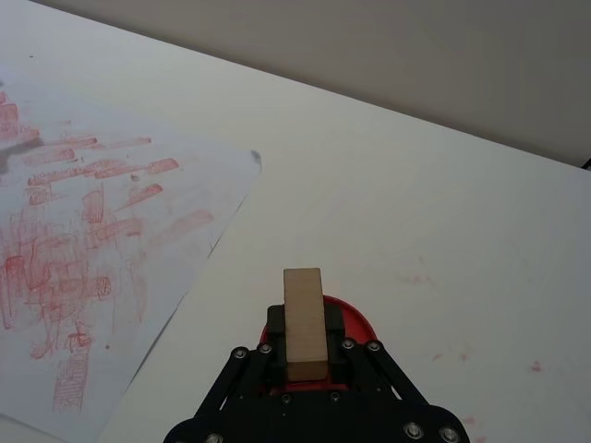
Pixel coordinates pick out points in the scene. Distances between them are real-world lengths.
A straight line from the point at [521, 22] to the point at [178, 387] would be 34.5 centimeters long.
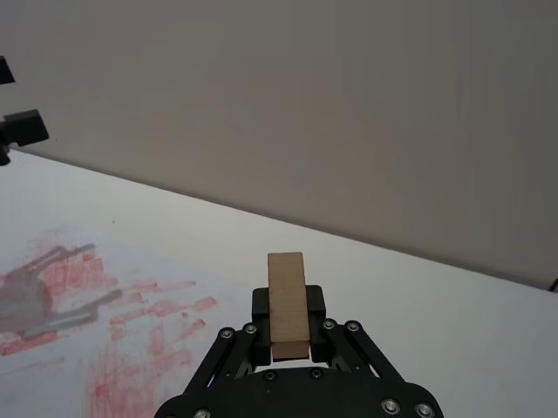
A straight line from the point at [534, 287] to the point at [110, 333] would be 46.2 centimeters long.
